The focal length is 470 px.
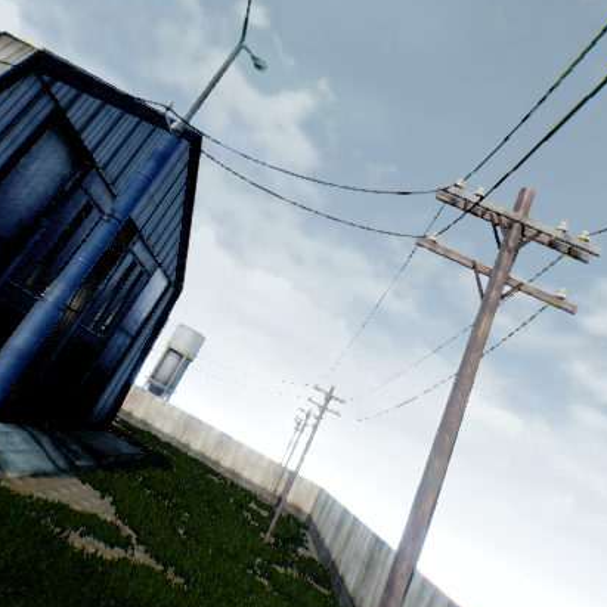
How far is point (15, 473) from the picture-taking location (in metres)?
18.2

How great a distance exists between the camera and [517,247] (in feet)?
22.0

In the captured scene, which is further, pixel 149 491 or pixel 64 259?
pixel 149 491

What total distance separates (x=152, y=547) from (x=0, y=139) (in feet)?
48.8

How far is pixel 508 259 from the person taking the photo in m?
6.66

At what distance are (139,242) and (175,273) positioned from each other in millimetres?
7935

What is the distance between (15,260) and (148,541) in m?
11.2

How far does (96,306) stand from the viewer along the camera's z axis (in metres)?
24.3

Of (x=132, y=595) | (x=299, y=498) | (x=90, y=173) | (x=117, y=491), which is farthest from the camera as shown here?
(x=299, y=498)

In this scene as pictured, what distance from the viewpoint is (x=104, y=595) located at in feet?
41.7

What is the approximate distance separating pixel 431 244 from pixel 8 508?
1361 cm

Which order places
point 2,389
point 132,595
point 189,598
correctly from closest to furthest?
point 2,389
point 132,595
point 189,598

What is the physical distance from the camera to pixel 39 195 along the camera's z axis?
17.2 m

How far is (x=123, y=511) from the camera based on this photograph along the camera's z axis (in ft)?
67.4

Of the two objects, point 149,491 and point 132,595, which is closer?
point 132,595

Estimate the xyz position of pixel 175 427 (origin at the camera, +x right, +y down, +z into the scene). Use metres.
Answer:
(-14.07, 13.16, 53.52)

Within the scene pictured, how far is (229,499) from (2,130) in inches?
1208

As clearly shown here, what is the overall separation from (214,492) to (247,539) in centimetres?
1063

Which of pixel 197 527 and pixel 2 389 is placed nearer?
pixel 2 389

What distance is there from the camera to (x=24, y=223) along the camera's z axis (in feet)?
56.4

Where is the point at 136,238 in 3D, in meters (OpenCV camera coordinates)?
(-8.89, -3.55, 24.72)

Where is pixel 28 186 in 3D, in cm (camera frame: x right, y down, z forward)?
(-991, -425, 1642)

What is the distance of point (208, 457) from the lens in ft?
174
